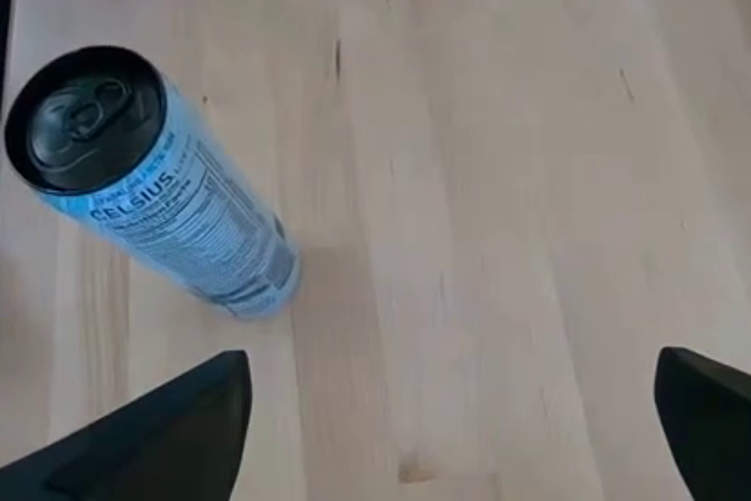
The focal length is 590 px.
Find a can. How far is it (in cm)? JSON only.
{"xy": [118, 157], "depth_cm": 18.0}
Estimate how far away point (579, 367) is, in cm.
29.3
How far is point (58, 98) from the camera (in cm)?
18.8
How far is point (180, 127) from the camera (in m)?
0.189
